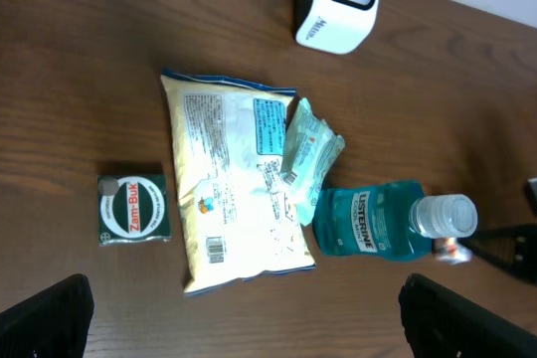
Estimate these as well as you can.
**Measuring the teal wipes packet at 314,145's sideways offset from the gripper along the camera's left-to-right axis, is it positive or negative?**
Positive.

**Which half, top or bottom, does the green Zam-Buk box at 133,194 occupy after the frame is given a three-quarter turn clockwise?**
Bottom.

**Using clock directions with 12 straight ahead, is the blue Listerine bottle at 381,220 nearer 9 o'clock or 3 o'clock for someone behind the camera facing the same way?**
3 o'clock.

